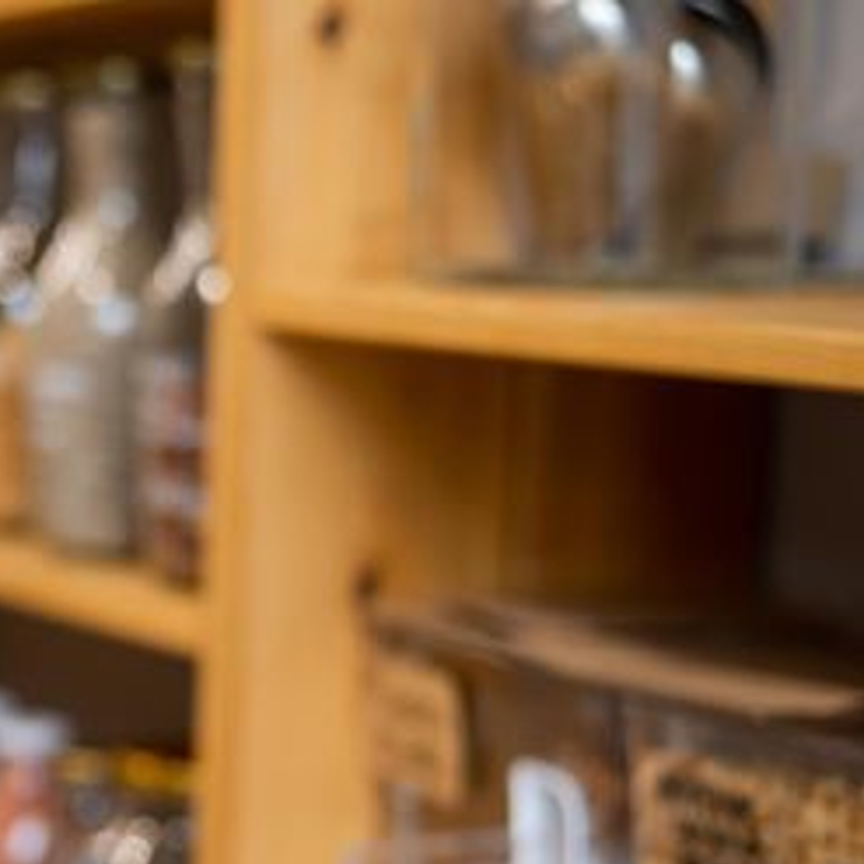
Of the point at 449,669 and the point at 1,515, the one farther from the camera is the point at 1,515.
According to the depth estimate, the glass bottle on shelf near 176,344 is 1.52 meters from the camera.
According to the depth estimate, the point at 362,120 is 1.39 meters from the camera.
